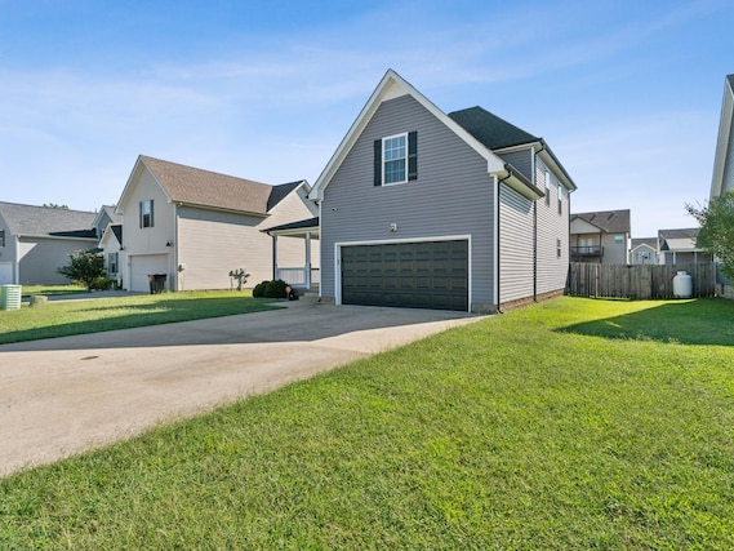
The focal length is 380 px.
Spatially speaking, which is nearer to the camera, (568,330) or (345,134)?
(568,330)

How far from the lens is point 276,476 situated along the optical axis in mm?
2490

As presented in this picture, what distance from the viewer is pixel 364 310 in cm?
1164

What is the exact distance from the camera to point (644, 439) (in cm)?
280

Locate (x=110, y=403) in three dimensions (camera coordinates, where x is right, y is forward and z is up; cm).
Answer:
(-266, 403, -132)

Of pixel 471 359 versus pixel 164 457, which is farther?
pixel 471 359

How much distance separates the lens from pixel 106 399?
415cm

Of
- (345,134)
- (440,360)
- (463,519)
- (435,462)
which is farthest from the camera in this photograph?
(345,134)

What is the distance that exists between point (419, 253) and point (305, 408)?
8.66 meters

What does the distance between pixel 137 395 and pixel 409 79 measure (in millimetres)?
11308

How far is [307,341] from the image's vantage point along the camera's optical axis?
712 cm

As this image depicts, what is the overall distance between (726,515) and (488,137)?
546 inches

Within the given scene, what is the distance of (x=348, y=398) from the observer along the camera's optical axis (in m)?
3.93

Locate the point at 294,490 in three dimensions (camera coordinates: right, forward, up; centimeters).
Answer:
(-44, 233, -132)

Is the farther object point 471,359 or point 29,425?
point 471,359

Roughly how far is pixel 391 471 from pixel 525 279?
37.5 ft

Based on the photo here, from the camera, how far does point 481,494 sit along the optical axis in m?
2.20

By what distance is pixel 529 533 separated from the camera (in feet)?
6.18

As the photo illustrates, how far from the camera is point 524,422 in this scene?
317cm

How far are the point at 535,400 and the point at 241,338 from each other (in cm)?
559

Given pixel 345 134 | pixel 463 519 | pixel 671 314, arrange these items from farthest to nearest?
pixel 345 134
pixel 671 314
pixel 463 519

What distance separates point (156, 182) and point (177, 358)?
18.6m

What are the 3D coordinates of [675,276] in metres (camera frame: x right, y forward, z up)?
(13.68, 16.15, -0.05)
